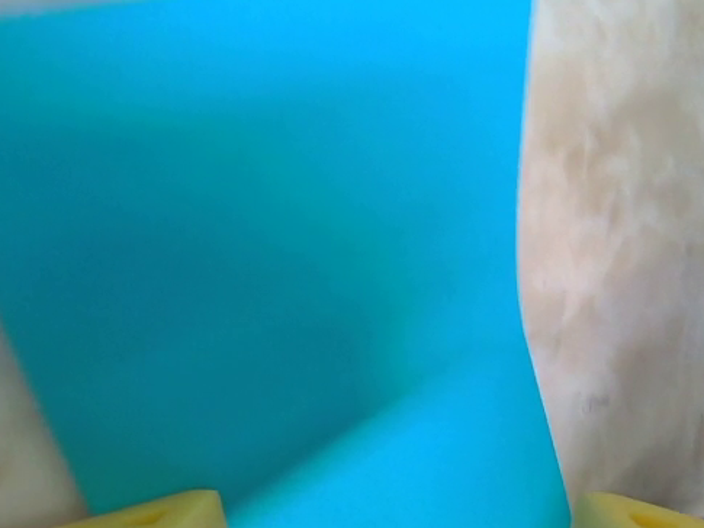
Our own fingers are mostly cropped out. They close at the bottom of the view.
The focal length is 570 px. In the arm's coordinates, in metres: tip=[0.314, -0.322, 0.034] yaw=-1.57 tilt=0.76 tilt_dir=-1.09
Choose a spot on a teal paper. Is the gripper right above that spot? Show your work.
Teal paper: pixel (231, 196)
Where the gripper would land: (332, 480)
Error right in the picture ≈ -0.019 m
Error up in the picture ≈ 0.052 m
Picture right, in the arm's axes = (cos(yaw), sin(yaw)) = (cos(-1.57), sin(-1.57)) = (0.001, -1.000)
Picture up, in the arm's axes = (-sin(yaw), cos(yaw)) = (1.000, 0.001)
Move = error right × picture right + error up × picture up = -0.019 × (0.001, -1.000) + 0.052 × (1.000, 0.001) = (0.052, 0.019) m
Target = tip + move = (0.314, -0.322) + (0.052, 0.019) = (0.366, -0.303) m
Distance to move = √(0.052² + 0.019²) = 0.055 m
Lined up (within 0.02 m)? 0.055 ≥ 0.02, so no
